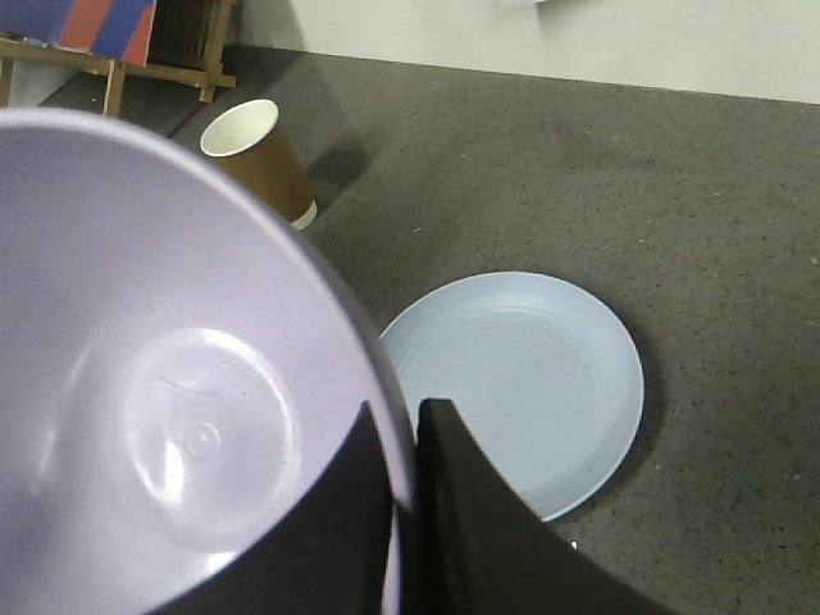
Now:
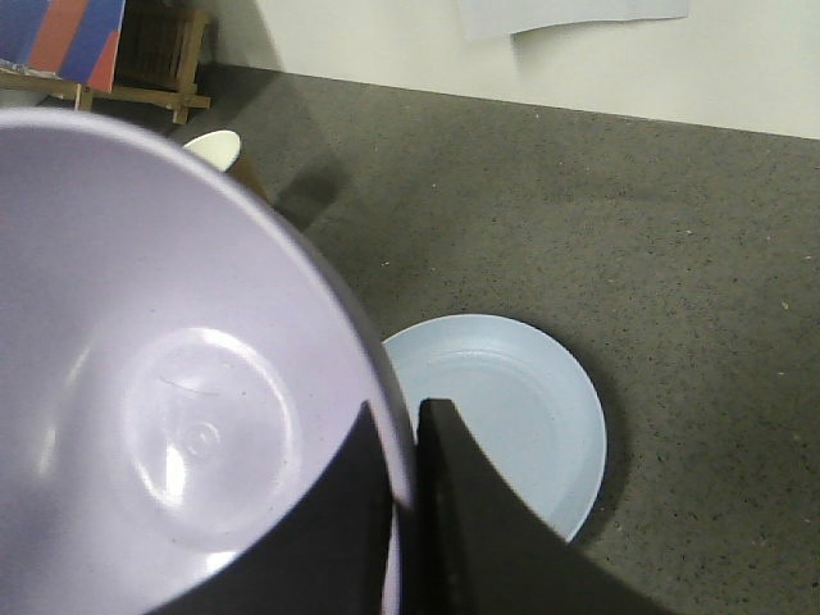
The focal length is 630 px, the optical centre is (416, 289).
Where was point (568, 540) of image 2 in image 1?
[606, 477]
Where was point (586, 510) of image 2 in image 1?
[623, 451]
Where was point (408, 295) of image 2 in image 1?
[440, 258]
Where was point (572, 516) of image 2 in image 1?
[609, 457]
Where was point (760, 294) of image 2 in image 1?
[788, 250]
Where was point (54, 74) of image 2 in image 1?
[87, 51]
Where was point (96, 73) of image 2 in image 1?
[131, 48]
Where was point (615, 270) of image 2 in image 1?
[645, 231]
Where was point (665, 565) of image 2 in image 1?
[702, 499]
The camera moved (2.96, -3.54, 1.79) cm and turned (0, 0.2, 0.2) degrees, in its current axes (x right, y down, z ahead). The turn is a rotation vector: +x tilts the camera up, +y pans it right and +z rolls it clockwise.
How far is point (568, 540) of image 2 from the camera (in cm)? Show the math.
In image 1: (606, 477)
Lens distortion: small
With the camera's turn undone = (606, 477) rotated by (0, -0.2, -0.2) degrees = (604, 476)
Parallax in y = 476 - 540 = -64 px
Pixels from centre = 476 - 289 = 187 px
Depth = (focal length * move down - pixels from centre * move ahead) / parallax = (630 * (-3.54) - 187 * 1.79) / (-64) = (-2230.2 - 334.73) / (-64) = -2564.93 / (-64) = 40.1 cm
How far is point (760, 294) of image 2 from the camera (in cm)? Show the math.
In image 1: (788, 250)
Lens distortion: small
With the camera's turn undone = (788, 250) rotated by (0, -0.2, -0.2) degrees = (785, 249)
Parallax in y = 249 - 294 = -45 px
Pixels from centre = 249 - 289 = -40 px
Depth = (focal length * move down - pixels from centre * move ahead) / parallax = (630 * (-3.54) - (-40) * 1.79) / (-45) = (-2230.2 - (-71.6)) / (-45) = -2158.6 / (-45) = 48.0 cm
